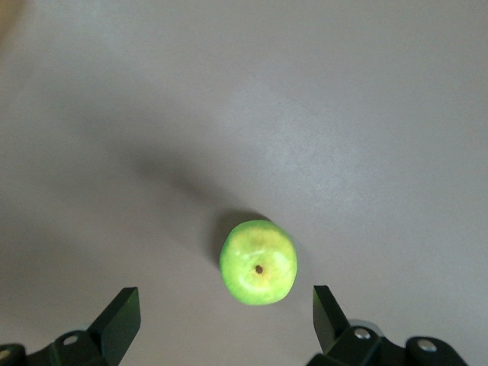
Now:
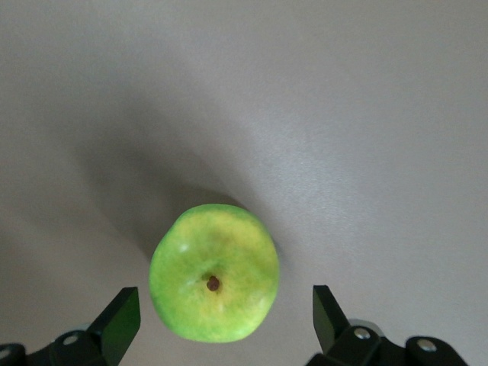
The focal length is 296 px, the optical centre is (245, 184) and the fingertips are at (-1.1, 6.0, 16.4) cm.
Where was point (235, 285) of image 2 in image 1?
[271, 268]
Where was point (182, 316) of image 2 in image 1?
[245, 291]
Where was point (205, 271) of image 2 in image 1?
[253, 264]
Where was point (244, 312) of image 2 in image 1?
[280, 282]
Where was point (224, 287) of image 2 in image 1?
[266, 270]
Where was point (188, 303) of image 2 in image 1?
[247, 283]
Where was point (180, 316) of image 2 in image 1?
[244, 291]
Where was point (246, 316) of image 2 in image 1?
[282, 284]
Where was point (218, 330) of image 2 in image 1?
[268, 295]
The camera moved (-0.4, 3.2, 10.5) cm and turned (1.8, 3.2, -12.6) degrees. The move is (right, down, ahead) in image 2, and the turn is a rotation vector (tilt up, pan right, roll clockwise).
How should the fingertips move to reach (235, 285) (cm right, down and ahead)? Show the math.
Same point in image 1: (271, 268)
Lens distortion: small
With the camera's turn undone = (271, 268) rotated by (-1.8, -3.2, 12.6) degrees = (235, 280)
Parallax in y = 280 - 285 = -5 px, too small to triangulate
Estimated depth ≈ 14.3 cm
Right of the camera = (x - centre x) * depth / focal length = (235 - 245) * 14.3 / 296 = -0.5 cm
Down from the camera = (y - centre y) * depth / focal length = (285 - 184) * 14.3 / 296 = 4.9 cm
Offset = (right, down, depth) - fingertips = (-0.5, 4.9, 14.3) - (-1.1, 6.0, 16.4) = (0.6, -1.1, -2.1) cm
If I closed now, would that point be between the fingertips? maybe
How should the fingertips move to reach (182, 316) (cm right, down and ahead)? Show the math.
Same point in image 1: (245, 291)
Lens distortion: small, but the point shifts too little to triangulate reliably
Estimated depth ≈ 14.6 cm
Right of the camera = (x - centre x) * depth / focal length = (182 - 245) * 14.6 / 296 = -3.1 cm
Down from the camera = (y - centre y) * depth / focal length = (316 - 184) * 14.6 / 296 = 6.5 cm
Offset = (right, down, depth) - fingertips = (-3.1, 6.5, 14.6) - (-1.1, 6.0, 16.4) = (-2.0, 0.5, -1.8) cm
If I closed now, would that point be between the fingertips? maybe
